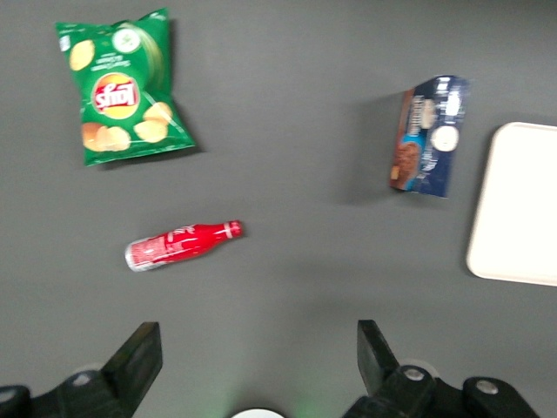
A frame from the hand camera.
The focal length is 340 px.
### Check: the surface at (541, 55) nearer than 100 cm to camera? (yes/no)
yes

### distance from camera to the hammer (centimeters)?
not in frame

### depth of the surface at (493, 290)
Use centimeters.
57.2 cm

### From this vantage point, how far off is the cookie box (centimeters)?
42.3 cm

